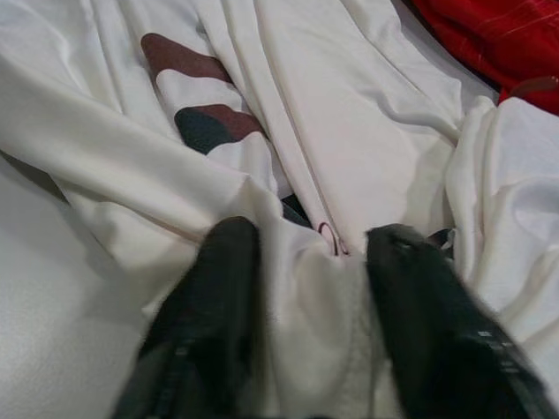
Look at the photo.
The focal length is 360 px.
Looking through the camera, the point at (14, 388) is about 3.4 in away.
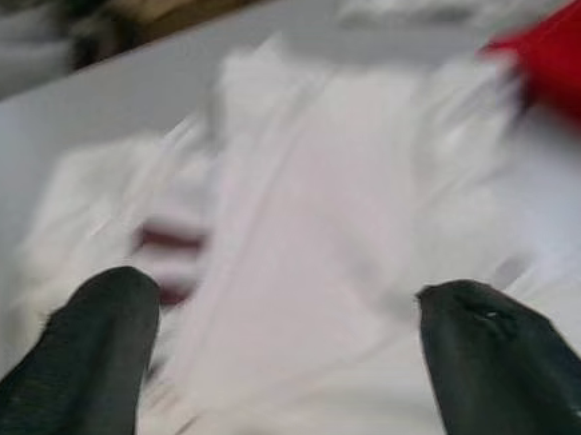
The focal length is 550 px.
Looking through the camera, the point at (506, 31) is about 19.0 in away.
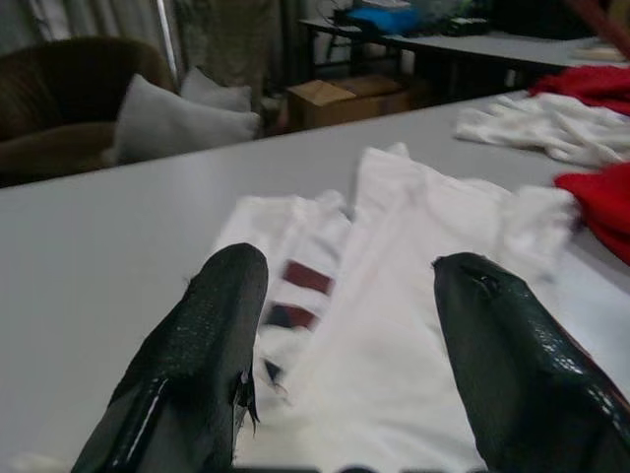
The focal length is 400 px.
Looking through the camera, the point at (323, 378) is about 8.2 in away.
